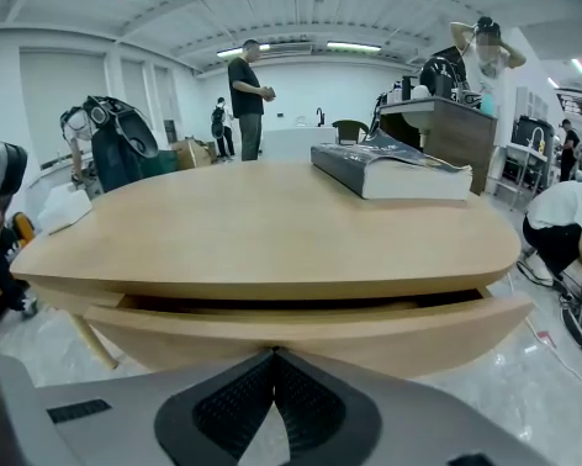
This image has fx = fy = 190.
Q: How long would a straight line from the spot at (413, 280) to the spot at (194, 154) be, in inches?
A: 158.4
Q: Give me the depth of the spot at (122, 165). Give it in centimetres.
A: 115.4
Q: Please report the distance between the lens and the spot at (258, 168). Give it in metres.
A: 0.404
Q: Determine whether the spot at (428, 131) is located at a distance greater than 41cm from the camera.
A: yes
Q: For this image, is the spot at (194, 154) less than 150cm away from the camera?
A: no
